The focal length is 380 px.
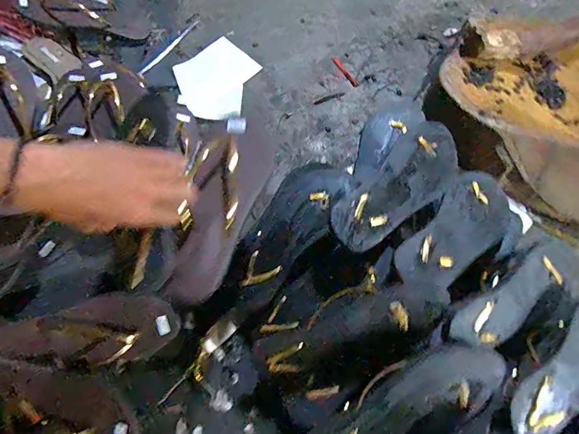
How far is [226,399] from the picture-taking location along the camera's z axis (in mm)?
514

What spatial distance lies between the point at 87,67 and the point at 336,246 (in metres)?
0.570

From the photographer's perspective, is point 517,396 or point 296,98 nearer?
point 517,396

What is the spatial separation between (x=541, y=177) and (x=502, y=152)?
0.075m

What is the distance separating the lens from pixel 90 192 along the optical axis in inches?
13.45

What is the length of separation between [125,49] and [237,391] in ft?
2.253

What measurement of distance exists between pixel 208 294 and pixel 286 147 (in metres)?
0.310

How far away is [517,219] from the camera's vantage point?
55.8 centimetres

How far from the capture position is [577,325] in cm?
46.1

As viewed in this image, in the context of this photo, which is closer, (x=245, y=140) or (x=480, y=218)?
(x=480, y=218)

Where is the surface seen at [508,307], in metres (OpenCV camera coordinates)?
(0.271, 0.112, 0.468)

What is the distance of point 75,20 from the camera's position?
73.7cm

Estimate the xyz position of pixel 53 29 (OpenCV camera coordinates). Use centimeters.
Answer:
(-45.6, -36.2, 73.1)

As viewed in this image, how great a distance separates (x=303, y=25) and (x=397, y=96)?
0.973 ft

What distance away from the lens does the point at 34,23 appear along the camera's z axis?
73.2 cm

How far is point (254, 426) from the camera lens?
0.499 metres

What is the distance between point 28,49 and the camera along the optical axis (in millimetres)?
704

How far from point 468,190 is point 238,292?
0.359 m

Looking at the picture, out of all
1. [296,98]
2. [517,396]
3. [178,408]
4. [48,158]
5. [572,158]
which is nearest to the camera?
[48,158]

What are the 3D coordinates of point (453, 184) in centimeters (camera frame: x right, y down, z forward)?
(23.3, -4.7, 53.6)

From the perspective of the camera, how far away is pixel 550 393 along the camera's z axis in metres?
0.423

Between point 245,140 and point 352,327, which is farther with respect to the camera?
point 245,140

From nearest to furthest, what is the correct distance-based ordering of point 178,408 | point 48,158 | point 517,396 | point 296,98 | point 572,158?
point 48,158
point 517,396
point 178,408
point 572,158
point 296,98
